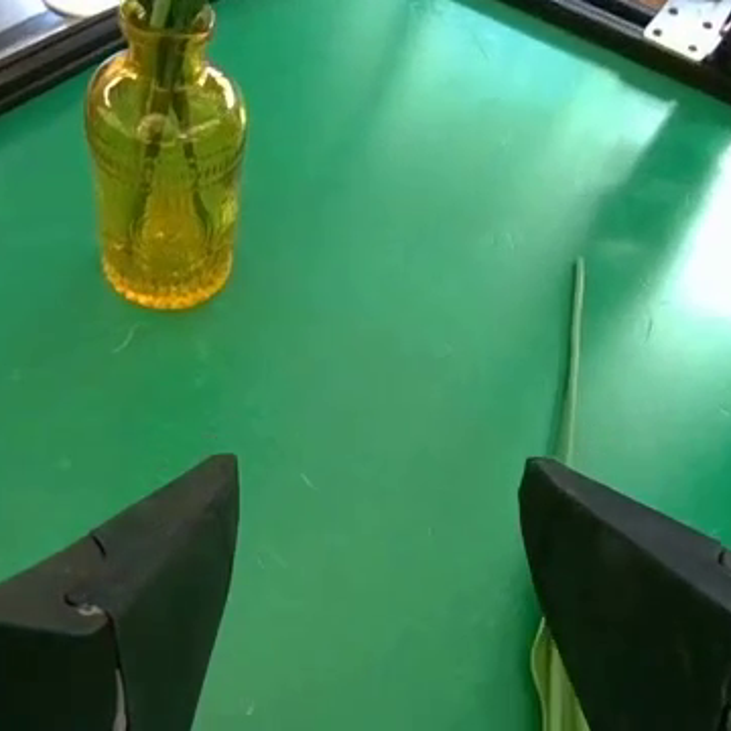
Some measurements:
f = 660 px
Horizontal alignment with the yellow vase requires moving which way, left or right? left
i need the depth for the yellow vase
[meters] Round it. 0.26 metres
